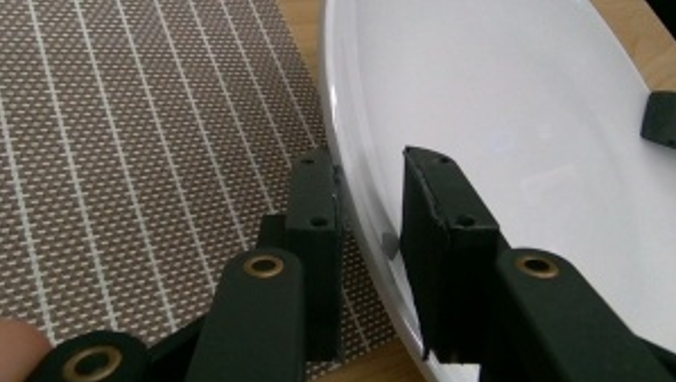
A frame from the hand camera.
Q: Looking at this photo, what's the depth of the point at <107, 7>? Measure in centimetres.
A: 15.1
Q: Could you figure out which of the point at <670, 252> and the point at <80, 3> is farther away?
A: point at <670, 252>
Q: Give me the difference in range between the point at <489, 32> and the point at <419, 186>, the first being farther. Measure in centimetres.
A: 11.9
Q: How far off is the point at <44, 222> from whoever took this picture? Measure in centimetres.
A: 11.6
